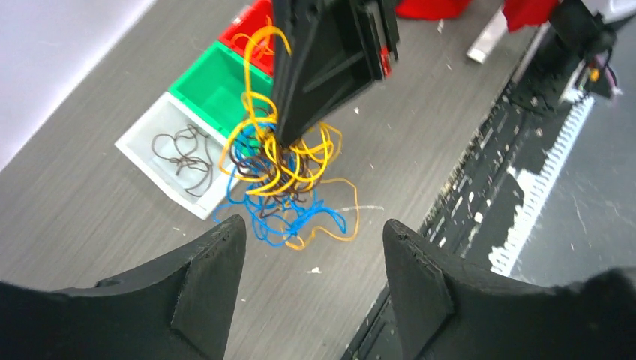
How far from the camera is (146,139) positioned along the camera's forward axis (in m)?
0.538

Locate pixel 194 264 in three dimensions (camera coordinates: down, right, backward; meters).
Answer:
(0.023, -0.034, -0.089)

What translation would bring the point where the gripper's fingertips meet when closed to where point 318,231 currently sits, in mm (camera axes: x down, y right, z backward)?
(61, 3, -373)

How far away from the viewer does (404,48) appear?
59.7 centimetres

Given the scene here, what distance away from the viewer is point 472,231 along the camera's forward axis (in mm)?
496

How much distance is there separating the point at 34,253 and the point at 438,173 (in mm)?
706

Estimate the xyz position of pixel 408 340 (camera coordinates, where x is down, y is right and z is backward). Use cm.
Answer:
(5.2, 3.0, -10.7)

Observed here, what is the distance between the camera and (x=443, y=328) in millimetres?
77

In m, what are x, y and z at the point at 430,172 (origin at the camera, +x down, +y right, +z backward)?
(-0.016, 0.184, -0.529)

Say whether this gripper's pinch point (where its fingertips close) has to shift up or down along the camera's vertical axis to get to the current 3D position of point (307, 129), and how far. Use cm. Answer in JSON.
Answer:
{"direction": "up", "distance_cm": 5.3}

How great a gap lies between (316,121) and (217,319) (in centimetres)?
14.6

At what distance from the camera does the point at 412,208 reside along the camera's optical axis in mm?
517

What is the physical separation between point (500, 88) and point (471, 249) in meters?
0.285

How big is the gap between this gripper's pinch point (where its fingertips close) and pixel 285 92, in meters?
0.091

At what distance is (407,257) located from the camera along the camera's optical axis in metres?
0.105

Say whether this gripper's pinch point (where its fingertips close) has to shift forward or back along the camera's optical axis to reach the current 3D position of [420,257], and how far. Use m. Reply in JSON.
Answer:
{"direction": "back", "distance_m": 0.056}

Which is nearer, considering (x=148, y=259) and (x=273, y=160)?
(x=273, y=160)

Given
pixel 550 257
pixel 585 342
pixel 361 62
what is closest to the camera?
pixel 585 342

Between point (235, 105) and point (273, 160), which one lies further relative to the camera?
point (235, 105)

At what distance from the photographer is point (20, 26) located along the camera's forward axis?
54.0 cm

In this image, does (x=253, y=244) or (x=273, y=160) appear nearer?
(x=273, y=160)

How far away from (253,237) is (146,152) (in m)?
0.231

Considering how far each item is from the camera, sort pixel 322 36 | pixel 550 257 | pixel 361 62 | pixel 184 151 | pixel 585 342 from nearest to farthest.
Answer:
pixel 585 342 → pixel 322 36 → pixel 361 62 → pixel 550 257 → pixel 184 151

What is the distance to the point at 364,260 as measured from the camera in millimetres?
503

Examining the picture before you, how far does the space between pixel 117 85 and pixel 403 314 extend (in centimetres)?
71.8

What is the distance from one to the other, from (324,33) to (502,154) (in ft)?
1.467

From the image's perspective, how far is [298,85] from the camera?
0.199 metres
